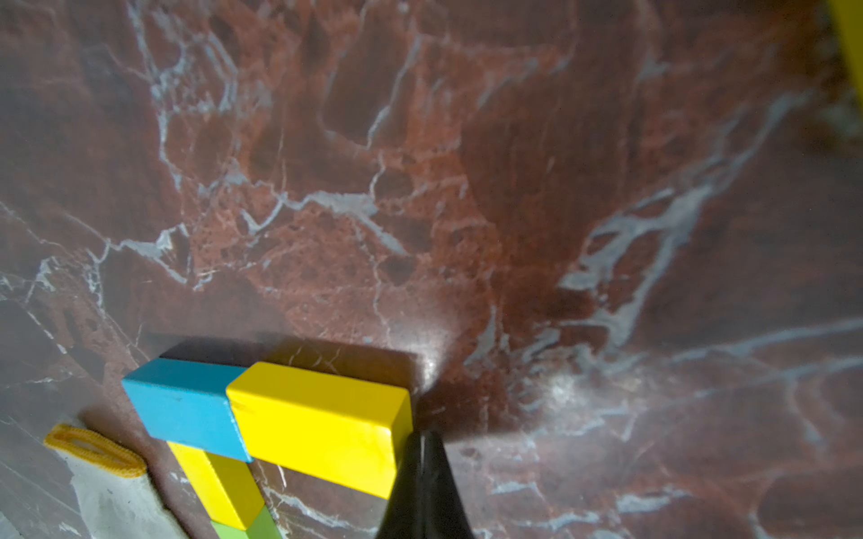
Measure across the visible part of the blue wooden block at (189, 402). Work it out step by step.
Actual span ≈ 3.3 cm
Endpoints: (184, 445), (194, 362)
Span in the image = sqrt((194 - 184)^2 + (445 - 362)^2) = 84 px
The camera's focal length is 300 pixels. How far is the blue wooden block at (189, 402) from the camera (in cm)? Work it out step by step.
Distance from the camera = focal length * actual span / span in the image = 300 * 3.3 / 84 = 11.8 cm
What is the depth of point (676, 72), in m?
0.051
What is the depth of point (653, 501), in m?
0.082
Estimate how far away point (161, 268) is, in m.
0.113
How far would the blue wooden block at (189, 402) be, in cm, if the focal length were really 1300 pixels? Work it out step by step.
Distance from the camera = focal length * actual span / span in the image = 1300 * 3.3 / 84 = 51.1 cm
